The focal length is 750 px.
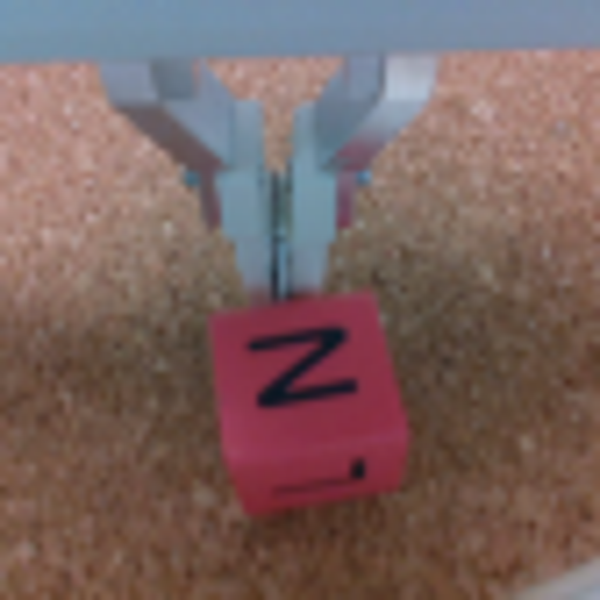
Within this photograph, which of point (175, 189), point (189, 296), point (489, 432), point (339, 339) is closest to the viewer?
point (339, 339)

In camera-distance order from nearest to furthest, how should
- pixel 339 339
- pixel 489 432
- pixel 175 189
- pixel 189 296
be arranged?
1. pixel 339 339
2. pixel 489 432
3. pixel 189 296
4. pixel 175 189

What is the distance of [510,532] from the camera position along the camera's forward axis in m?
0.164

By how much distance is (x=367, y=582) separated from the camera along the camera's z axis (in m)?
0.160

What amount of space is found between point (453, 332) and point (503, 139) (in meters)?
0.070

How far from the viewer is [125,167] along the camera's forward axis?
0.736 ft

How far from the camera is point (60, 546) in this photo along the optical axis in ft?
0.543

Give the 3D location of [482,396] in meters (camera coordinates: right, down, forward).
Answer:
(0.042, 0.023, 0.182)

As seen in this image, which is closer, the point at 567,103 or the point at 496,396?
the point at 496,396

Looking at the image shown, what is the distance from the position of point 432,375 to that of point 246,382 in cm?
5.7

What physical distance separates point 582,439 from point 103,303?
0.124m

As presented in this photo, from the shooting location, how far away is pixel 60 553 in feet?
0.541

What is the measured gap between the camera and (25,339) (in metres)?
0.194

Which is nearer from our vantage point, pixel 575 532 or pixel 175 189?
pixel 575 532

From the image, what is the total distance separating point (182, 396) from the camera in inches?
7.24

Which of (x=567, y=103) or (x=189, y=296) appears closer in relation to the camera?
(x=189, y=296)

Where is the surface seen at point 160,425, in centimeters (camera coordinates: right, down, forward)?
(-3.5, 3.0, 18.0)

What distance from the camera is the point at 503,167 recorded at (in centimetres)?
22.1

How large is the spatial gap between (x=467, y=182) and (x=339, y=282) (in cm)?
5.1

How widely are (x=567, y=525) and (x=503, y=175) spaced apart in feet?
0.333

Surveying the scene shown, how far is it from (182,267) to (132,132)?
55 mm

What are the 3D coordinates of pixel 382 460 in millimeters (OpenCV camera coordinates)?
(15, 32, 150)

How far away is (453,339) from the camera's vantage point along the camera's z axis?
0.625ft
